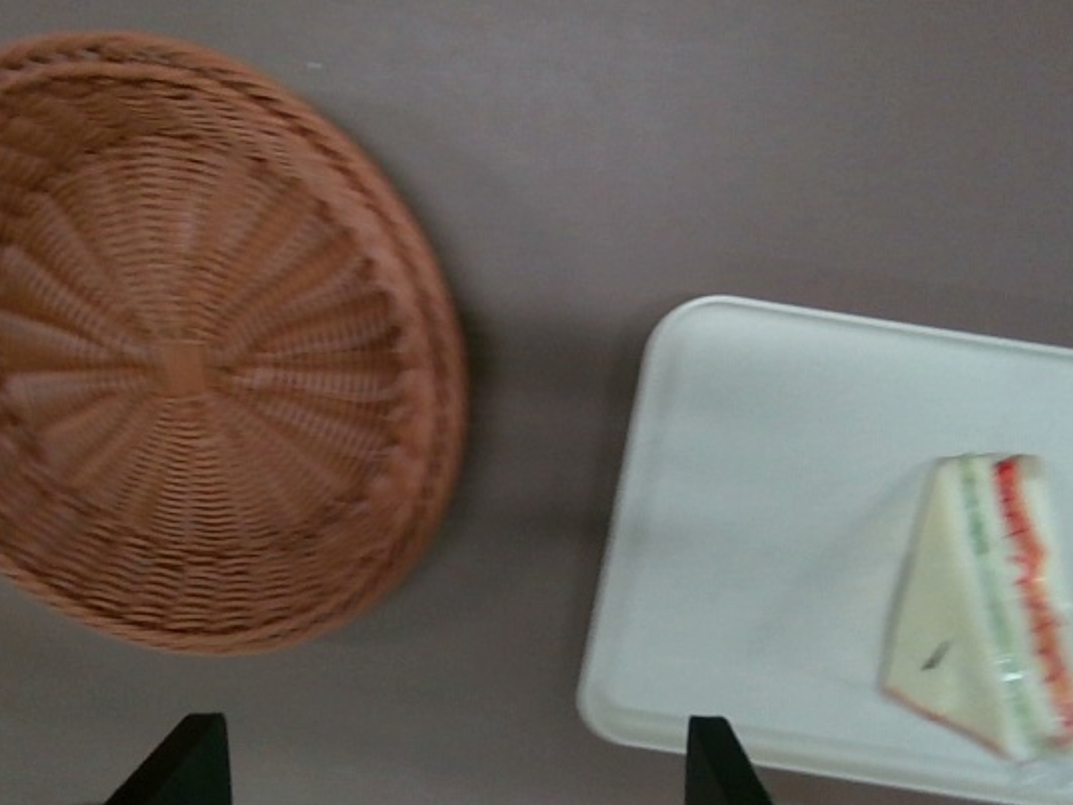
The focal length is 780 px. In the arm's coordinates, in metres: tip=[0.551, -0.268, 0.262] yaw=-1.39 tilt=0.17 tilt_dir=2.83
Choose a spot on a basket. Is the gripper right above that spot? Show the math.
Basket: pixel (157, 343)
Going straight down, the gripper lands at: (535, 420)
Offset right in the image ≈ -0.194 m
Offset up in the image ≈ 0.043 m
Image right, in the arm's axes = (cos(yaw), sin(yaw)) = (cos(-1.39), sin(-1.39)) = (0.180, -0.984)
Image up, in the arm's axes = (-sin(yaw), cos(yaw)) = (0.984, 0.180)
Move = offset right · image right + offset up · image up = -0.194 · (0.180, -0.984) + 0.043 · (0.984, 0.180) = (0.007, 0.199) m
New position = tip + move = (0.551, -0.268) + (0.007, 0.199) = (0.558, -0.069) m
Distance to move = √(0.007² + 0.199²) = 0.199 m
Lined up (within 0.02 m)? 0.199 ≥ 0.02, so no
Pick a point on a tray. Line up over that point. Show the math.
Tray: pixel (757, 487)
Going straight down, the gripper lands at: (535, 420)
Offset right in the image ≈ 0.119 m
Offset up in the image ≈ -0.035 m
Image right, in the arm's axes = (cos(yaw), sin(yaw)) = (cos(-1.39), sin(-1.39)) = (0.180, -0.984)
Image up, in the arm's axes = (-sin(yaw), cos(yaw)) = (0.984, 0.180)
Move = offset right · image right + offset up · image up = 0.119 · (0.180, -0.984) + (-0.035) · (0.984, 0.180) = (-0.013, -0.123) m
New position = tip + move = (0.551, -0.268) + (-0.013, -0.123) = (0.538, -0.391) m
Distance to move = √((-0.013)² + (-0.123)²) = 0.124 m
Lined up to begin with (within 0.02 m)? 0.124 ≥ 0.02, so no
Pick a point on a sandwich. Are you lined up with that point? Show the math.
Sandwich: pixel (985, 605)
Going straight down, the gripper lands at: (535, 420)
Offset right in the image ≈ 0.215 m
Offset up in the image ≈ -0.072 m
Image right, in the arm's axes = (cos(yaw), sin(yaw)) = (cos(-1.39), sin(-1.39)) = (0.180, -0.984)
Image up, in the arm's axes = (-sin(yaw), cos(yaw)) = (0.984, 0.180)
Move = offset right · image right + offset up · image up = 0.215 · (0.180, -0.984) + (-0.072) · (0.984, 0.180) = (-0.032, -0.225) m
New position = tip + move = (0.551, -0.268) + (-0.032, -0.225) = (0.519, -0.493) m
Distance to move = √((-0.032)² + (-0.225)²) = 0.227 m
Lined up (within 0.02 m)? 0.227 ≥ 0.02, so no
